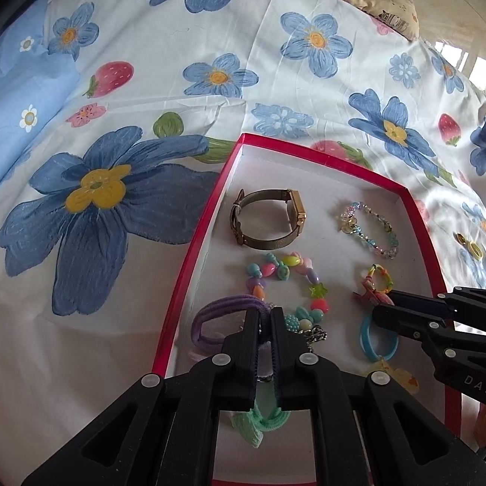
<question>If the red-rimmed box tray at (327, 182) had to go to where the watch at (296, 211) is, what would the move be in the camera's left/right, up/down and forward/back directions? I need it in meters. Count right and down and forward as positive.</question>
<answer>[-0.046, 0.047, -0.066]</answer>
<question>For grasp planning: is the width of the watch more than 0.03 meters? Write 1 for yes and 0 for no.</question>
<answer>1</answer>
